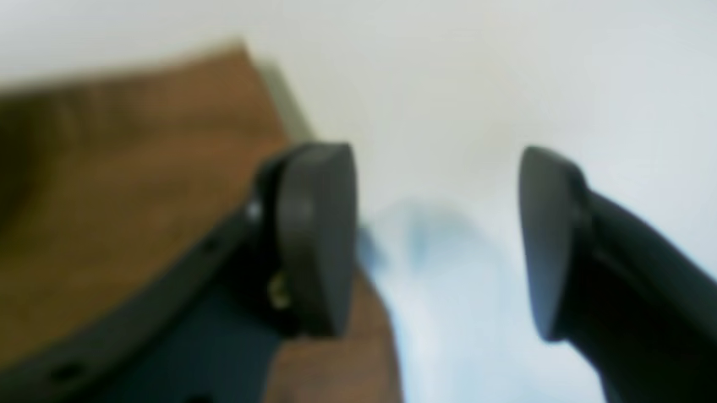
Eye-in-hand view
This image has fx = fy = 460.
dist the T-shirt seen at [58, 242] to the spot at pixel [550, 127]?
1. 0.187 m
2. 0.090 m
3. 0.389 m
1
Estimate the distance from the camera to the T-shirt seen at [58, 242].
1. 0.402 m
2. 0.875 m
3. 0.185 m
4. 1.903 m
3
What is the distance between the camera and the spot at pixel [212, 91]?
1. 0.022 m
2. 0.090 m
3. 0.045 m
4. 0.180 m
4
